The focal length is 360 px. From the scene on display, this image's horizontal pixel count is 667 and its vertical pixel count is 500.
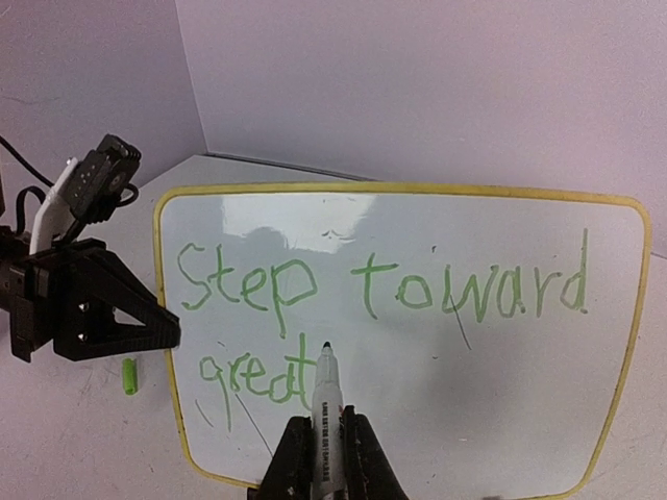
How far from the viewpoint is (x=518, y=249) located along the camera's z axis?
165mm

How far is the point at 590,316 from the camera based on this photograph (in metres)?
0.16

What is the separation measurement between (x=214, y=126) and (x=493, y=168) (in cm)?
62.8

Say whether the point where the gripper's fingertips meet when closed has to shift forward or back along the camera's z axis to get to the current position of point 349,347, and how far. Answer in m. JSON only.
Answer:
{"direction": "forward", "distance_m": 0.097}

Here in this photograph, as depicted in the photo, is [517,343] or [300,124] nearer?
[517,343]

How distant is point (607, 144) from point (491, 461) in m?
0.45

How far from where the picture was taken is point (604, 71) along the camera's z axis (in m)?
0.33

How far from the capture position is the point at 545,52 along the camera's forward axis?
0.36m

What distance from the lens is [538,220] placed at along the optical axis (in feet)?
0.53

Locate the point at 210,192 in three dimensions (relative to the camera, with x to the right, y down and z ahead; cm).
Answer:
(-6.5, -3.3, 19.3)

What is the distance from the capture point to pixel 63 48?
0.47 metres

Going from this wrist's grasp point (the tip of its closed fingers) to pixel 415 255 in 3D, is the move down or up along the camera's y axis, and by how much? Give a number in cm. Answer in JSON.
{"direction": "up", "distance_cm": 4.9}

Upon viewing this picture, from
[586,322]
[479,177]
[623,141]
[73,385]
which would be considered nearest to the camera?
[586,322]

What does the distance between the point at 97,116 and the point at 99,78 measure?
7.8 centimetres

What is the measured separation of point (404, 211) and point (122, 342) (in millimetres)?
188

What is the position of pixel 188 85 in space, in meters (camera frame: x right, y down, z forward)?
(-0.332, -0.402, 0.768)

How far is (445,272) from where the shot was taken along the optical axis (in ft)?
0.57

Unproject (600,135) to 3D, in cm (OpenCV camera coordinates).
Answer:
(38.4, -16.1, 38.1)

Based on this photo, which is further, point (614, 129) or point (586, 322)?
point (614, 129)

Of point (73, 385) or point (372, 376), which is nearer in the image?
point (372, 376)

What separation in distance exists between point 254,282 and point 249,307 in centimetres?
1.5

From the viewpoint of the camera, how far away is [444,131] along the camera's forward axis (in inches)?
20.43

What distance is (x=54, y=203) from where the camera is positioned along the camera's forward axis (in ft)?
0.59

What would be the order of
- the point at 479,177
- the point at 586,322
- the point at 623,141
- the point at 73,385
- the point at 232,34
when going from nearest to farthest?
the point at 586,322
the point at 73,385
the point at 623,141
the point at 479,177
the point at 232,34

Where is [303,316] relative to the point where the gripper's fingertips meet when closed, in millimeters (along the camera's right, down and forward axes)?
(-14, -16, 99)

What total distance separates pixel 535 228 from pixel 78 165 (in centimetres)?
26.1

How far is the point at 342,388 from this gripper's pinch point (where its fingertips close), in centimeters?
10.4
